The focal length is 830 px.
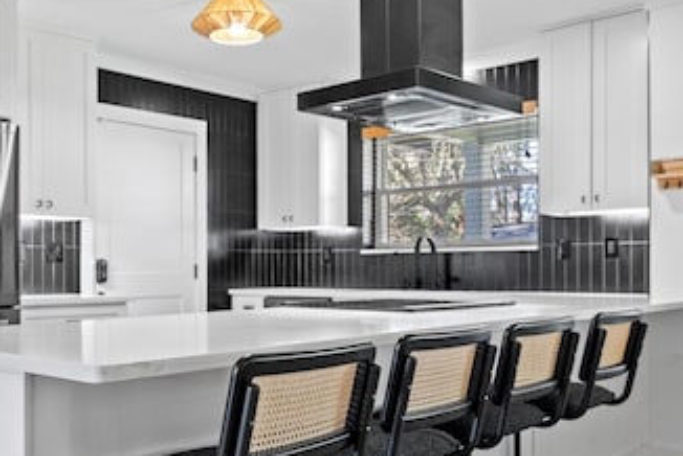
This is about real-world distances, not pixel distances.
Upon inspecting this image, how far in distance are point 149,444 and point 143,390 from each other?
5.2 inches

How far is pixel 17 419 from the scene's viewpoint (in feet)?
5.22

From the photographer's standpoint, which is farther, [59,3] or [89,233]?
[89,233]

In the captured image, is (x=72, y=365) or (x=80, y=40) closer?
(x=72, y=365)

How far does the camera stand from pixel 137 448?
71.5 inches

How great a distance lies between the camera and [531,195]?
17.9 feet

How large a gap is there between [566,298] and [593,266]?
359 mm

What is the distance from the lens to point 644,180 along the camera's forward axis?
15.5ft

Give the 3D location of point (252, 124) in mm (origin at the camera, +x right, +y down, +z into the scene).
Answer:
(-719, -821, 6652)

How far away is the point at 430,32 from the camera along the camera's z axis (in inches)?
132

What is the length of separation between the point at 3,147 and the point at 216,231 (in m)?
2.52

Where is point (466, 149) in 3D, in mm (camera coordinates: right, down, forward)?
(809, -512, 5748)

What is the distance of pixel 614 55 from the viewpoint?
16.0 feet

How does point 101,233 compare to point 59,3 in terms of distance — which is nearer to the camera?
point 59,3

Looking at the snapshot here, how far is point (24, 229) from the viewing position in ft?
16.1

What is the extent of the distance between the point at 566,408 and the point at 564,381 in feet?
0.46

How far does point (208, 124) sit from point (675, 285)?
339 cm

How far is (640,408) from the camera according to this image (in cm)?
445

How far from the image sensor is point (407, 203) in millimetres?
6056

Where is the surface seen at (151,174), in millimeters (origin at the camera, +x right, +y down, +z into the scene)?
(-1343, -380, 5790)

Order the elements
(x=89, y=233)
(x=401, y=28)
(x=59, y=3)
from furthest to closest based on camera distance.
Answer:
(x=89, y=233), (x=59, y=3), (x=401, y=28)

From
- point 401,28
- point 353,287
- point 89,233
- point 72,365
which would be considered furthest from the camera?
point 353,287

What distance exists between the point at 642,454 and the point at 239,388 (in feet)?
11.7
